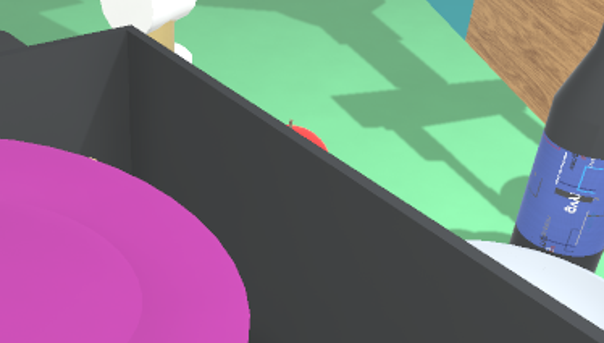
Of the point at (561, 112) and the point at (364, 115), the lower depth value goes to the point at (561, 112).
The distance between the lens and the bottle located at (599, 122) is 505 mm.
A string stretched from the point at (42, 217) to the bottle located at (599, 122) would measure 340 mm.
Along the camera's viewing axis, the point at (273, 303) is 445 mm out.
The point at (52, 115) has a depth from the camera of 489 mm.
